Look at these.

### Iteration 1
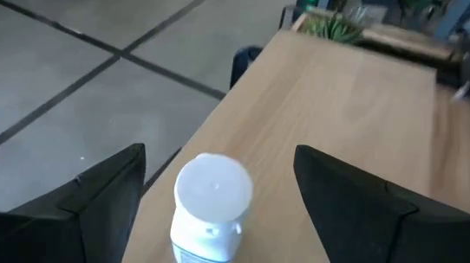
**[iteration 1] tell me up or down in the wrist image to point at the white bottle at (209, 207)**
down


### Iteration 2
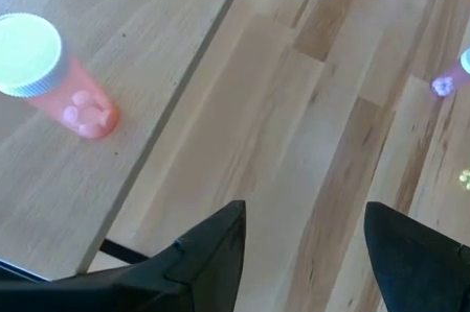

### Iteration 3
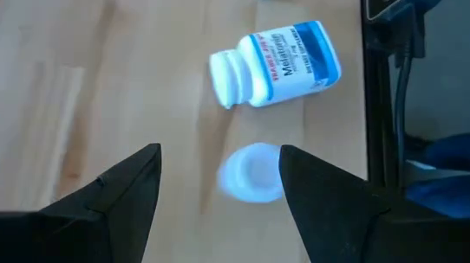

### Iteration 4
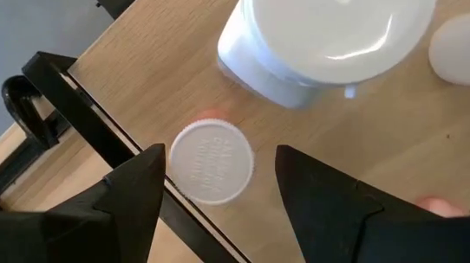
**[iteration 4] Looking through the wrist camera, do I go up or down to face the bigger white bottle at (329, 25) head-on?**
up

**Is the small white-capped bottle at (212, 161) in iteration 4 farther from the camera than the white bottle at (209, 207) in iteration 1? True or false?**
false

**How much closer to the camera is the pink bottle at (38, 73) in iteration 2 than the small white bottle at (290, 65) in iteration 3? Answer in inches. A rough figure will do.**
3 inches

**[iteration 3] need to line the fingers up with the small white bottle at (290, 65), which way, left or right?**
right

